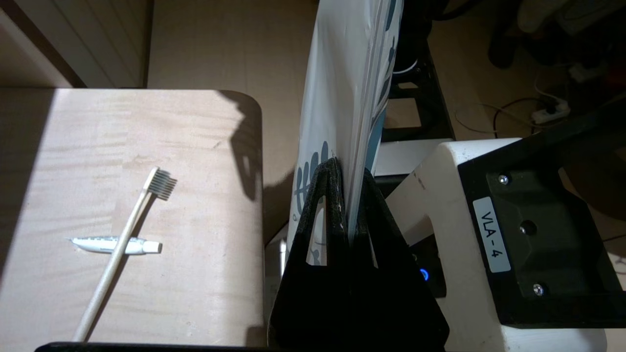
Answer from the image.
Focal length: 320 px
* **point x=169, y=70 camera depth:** 119.6 cm
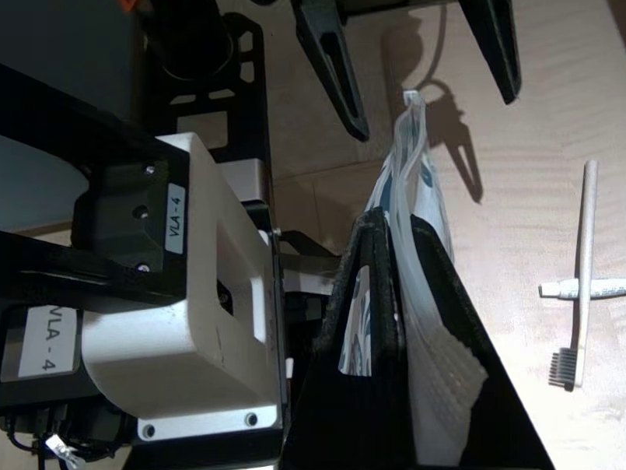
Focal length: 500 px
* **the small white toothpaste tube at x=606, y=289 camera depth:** 33.7 cm
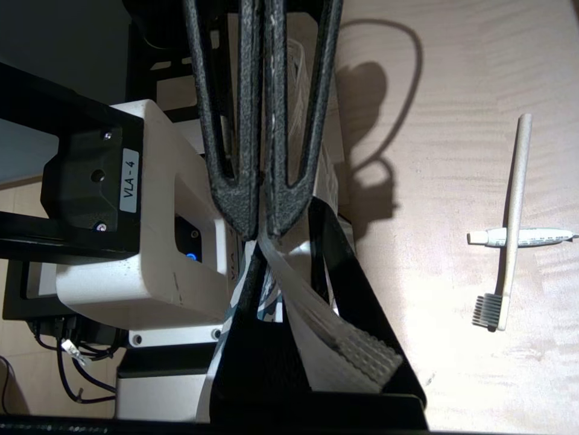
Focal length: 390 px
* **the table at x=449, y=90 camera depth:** 35.5 cm
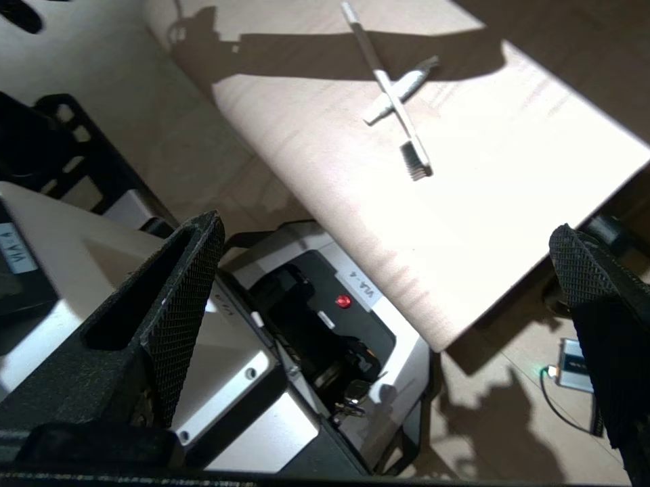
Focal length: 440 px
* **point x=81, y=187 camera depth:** 58.2 cm
